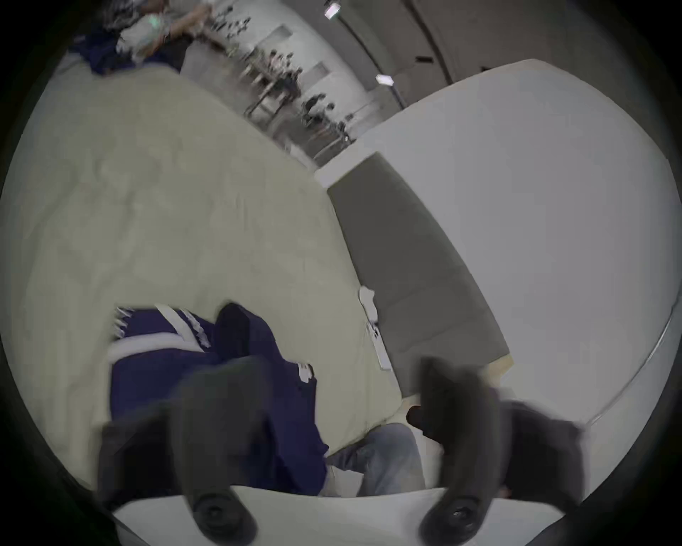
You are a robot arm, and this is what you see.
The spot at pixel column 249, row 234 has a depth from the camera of 15.8in.
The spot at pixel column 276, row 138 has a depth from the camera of 103.4in.
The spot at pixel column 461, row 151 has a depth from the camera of 32.4in.
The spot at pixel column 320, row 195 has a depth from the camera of 38.5in.
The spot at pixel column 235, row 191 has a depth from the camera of 16.6in.
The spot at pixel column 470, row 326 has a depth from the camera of 20.8in.
